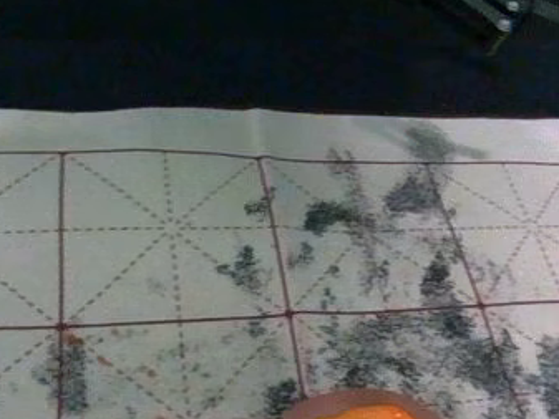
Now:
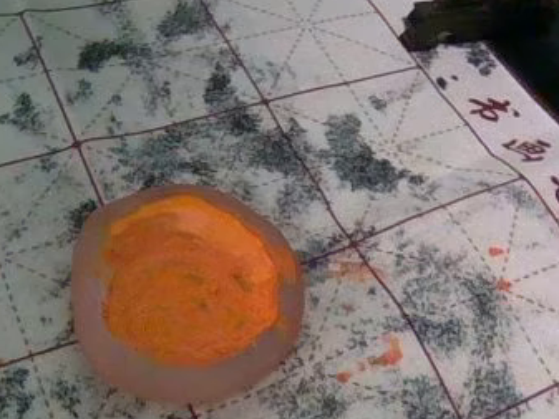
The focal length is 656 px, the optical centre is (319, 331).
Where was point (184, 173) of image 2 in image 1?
[390, 369]
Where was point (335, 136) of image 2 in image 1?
[547, 361]
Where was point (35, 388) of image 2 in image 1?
out of view
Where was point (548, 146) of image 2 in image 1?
out of view
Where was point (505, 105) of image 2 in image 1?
out of view
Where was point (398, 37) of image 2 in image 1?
out of view
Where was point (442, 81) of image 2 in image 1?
out of view
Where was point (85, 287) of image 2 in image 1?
out of view
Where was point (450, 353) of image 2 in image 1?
out of view
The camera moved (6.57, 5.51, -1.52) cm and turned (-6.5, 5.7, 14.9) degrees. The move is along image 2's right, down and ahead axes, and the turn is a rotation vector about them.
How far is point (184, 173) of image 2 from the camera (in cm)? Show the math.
Match in image 1: (390, 369)
Lens distortion: small
With the camera's turn undone = (390, 369) rotated by (6.5, -5.7, -14.9) degrees = (323, 284)
Shift in x = 323 - 184 = 139 px
Pixels from centre = 323 - 319 = 4 px
Depth = (focal length * move right - pixels from centre * move ahead) / shift = (656 * 6.57 - 4 * (-1.52)) / 139 = (4309.92 - (-6.08)) / 139 = 4316 / 139 = 31.1 cm
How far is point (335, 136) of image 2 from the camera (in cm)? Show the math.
Match in image 1: (547, 361)
Lens distortion: small
With the camera's turn undone = (547, 361) rotated by (6.5, -5.7, -14.9) degrees = (468, 237)
Shift in x = 468 - 335 = 133 px
Pixels from centre = 468 - 319 = 149 px
Depth = (focal length * move right - pixels from centre * move ahead) / shift = (656 * 6.57 - 149 * (-1.52)) / 133 = (4309.92 - (-226.48)) / 133 = 4536.4 / 133 = 34.1 cm
